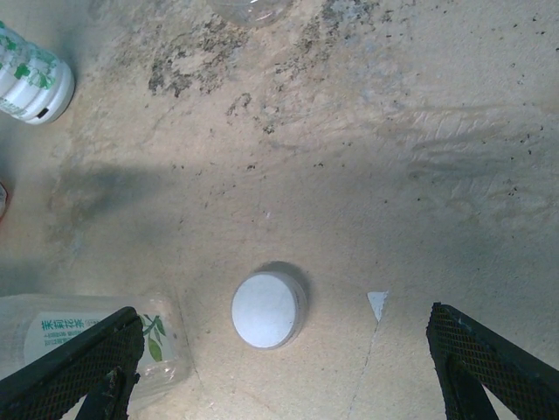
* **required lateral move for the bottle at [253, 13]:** left
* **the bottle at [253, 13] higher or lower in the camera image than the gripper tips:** higher
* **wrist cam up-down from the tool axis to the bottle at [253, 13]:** up: 8.3 cm
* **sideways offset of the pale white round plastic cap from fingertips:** left: 0.9 cm
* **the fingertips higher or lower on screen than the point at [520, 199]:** lower
